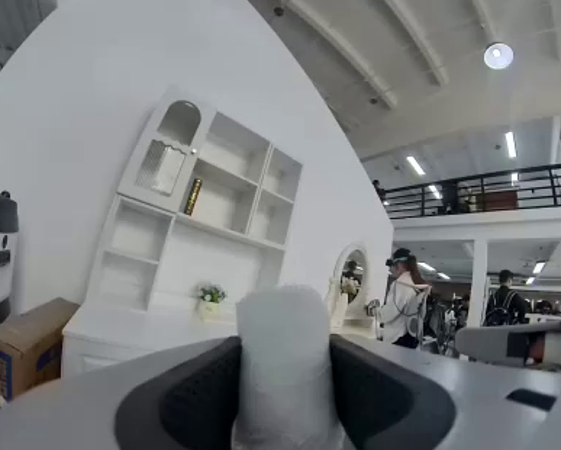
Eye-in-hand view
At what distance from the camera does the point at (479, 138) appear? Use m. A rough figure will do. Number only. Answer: 4.2
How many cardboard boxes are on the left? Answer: One
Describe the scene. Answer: A large indoor space has a white wall with a white shelving unit against it, seen at a tilt. A white object sits between two dark gripper fingers in the foreground. On the right, people stand near equipment below a railed upper level.
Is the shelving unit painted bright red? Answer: No, the shelving unit is white.
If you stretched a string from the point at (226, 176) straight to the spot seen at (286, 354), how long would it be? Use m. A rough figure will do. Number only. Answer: 1.2
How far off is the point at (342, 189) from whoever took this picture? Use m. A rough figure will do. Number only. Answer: 2.1
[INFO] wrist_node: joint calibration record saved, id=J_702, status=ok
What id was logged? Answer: J_702
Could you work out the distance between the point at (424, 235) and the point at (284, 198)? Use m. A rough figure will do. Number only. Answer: 4.0
